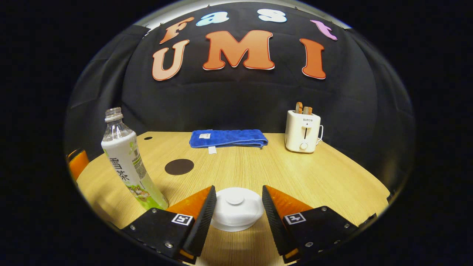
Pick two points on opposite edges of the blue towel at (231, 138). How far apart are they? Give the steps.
Real size: about 34.9 cm
Edge pixels: (190, 138), (265, 138)
Apparent size = 265 - 190 = 75 px
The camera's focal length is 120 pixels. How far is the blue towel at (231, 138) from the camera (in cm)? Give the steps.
Depth = focal length * real size / apparent size = 120 * 34.9 / 75 = 55.8 cm
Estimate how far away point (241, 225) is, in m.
0.102
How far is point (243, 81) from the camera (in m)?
0.545
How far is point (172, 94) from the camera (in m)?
0.584
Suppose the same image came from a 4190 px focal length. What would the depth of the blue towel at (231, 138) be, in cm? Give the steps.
Depth = focal length * real size / apparent size = 4190 * 34.9 / 75 = 1949.7 cm
